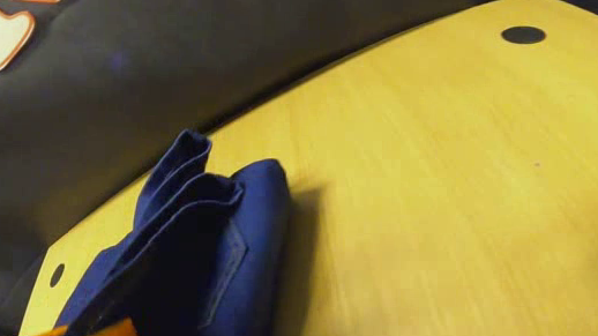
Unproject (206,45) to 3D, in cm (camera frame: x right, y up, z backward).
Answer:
(-11.2, 18.0, -43.4)

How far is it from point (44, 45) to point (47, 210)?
35.9 cm

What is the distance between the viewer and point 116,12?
0.374 m

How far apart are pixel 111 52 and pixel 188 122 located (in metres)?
0.164

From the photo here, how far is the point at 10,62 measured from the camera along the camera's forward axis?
0.376m

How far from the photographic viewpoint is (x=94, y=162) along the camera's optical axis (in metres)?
0.524

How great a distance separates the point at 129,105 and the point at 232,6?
0.205m

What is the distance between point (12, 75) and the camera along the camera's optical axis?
389 millimetres

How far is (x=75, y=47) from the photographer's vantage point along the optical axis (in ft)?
1.285

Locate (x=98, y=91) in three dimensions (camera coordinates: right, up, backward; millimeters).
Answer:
(-265, 132, -442)

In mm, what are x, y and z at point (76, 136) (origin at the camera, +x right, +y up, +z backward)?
(-328, 72, -485)

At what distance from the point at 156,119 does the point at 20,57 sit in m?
0.236

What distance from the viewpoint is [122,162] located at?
1.757ft

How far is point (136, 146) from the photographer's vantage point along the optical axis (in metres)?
0.521

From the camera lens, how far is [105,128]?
1.598 ft

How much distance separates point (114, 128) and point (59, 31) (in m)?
0.190

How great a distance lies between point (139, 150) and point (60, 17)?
266mm

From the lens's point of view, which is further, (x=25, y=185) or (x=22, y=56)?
(x=25, y=185)

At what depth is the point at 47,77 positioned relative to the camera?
409 mm
